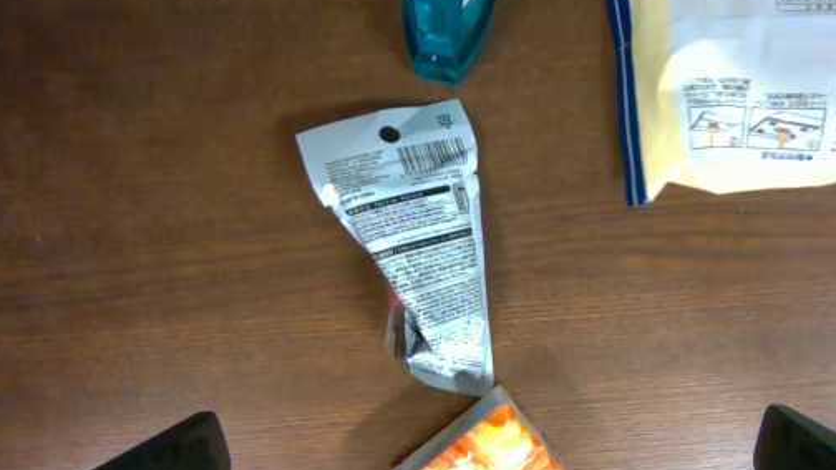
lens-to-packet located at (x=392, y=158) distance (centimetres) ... 24.0
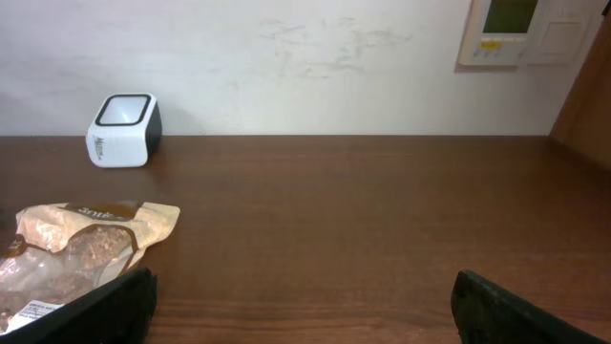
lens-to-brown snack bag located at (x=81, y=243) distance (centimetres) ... 29.9
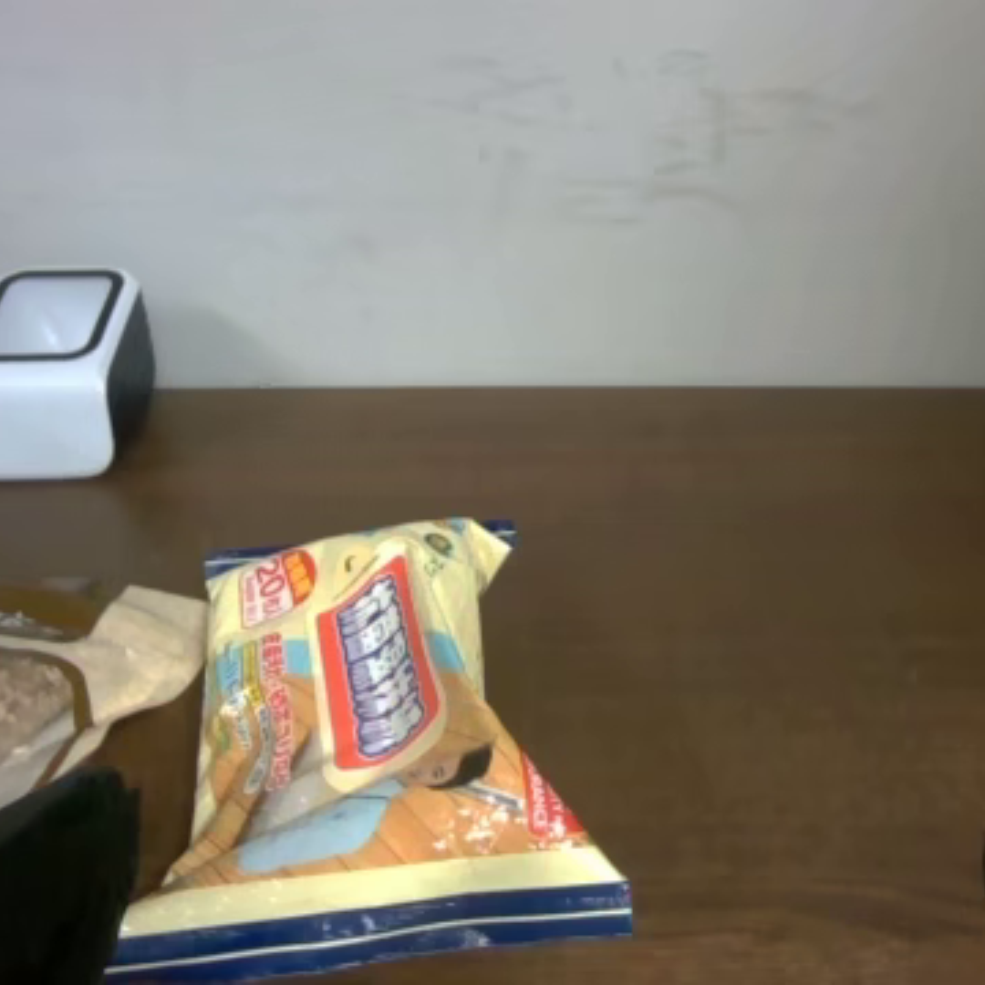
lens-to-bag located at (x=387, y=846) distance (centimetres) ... 23.3
